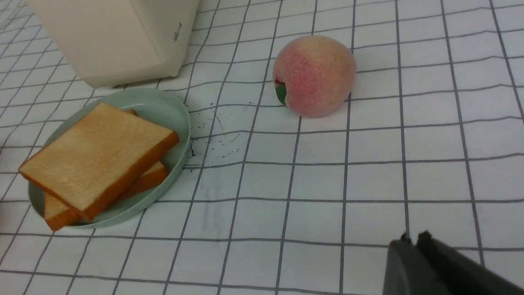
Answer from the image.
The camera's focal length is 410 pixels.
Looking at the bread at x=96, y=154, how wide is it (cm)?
11.5 cm

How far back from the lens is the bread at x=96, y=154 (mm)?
402 mm

